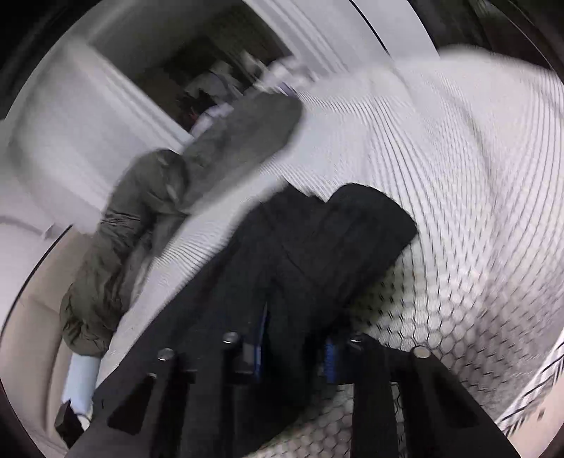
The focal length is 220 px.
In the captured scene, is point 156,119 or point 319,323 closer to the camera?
point 319,323

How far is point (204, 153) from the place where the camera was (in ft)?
2.332

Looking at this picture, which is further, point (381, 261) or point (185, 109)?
point (185, 109)

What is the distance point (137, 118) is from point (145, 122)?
0.087m

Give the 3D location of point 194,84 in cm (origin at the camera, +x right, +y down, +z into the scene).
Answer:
(-148.8, -247.0, 259.1)

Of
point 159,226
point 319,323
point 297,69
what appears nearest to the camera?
point 319,323

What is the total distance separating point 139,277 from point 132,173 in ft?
1.334

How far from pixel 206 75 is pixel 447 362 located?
3940 millimetres

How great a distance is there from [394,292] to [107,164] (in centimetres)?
210.6

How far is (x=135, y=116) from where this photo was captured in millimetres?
1147

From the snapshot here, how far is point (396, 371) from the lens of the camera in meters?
0.064

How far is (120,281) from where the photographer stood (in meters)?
0.657

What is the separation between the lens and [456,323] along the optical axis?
10.2 centimetres

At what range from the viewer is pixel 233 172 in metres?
0.504

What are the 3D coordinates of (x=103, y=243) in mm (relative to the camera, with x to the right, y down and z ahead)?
(-752, 16, 652)

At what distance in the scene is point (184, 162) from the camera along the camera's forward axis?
72.5cm

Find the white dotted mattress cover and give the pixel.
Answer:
(458, 158)

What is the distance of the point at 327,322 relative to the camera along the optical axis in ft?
0.344
